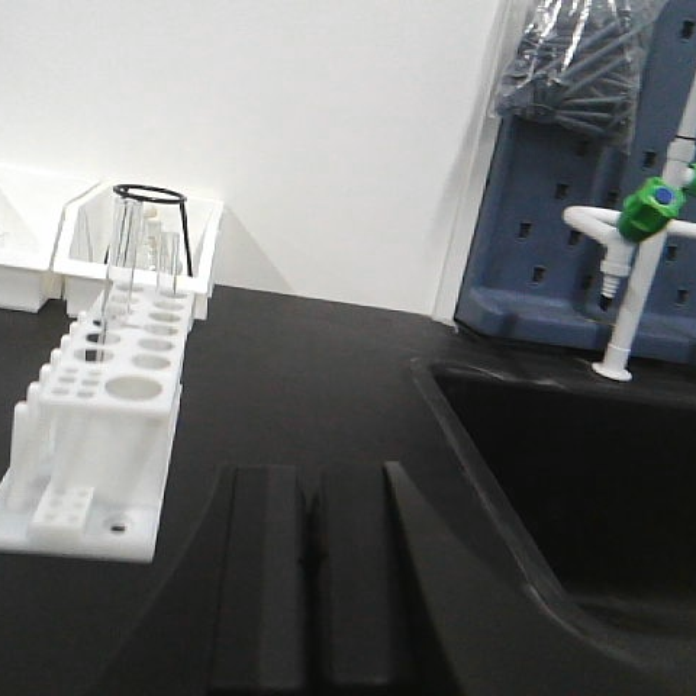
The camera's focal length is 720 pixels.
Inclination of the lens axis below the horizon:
19 deg
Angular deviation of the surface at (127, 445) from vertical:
15 deg
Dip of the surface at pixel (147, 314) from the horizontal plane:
5 deg
